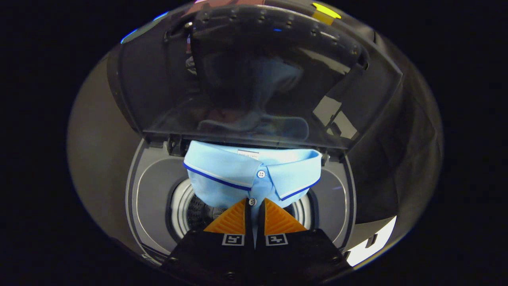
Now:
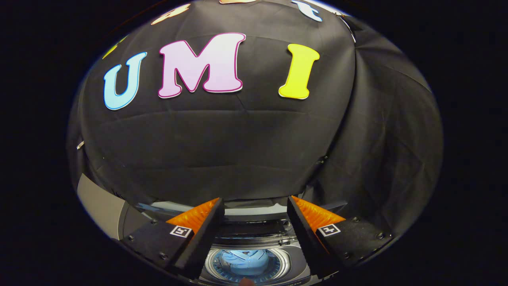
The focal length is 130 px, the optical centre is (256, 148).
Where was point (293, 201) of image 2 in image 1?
on the gripper
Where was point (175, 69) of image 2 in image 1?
out of view
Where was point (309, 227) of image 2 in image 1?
on the gripper
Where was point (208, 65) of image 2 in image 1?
out of view
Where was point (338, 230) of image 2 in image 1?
on the gripper
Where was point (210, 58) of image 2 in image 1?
out of view
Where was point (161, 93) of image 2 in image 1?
out of view
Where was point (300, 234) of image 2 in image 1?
on the gripper
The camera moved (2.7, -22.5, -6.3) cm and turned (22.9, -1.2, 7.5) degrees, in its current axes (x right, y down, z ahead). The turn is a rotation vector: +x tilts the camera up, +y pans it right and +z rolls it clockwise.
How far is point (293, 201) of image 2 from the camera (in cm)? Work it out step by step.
Same point in image 1: it moves with the camera, so can't triangulate
Depth by eye ≈ 13.2 cm
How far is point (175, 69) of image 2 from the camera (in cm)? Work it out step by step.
Same point in image 1: out of view, so can't triangulate
Depth by eye ≈ 34.0 cm
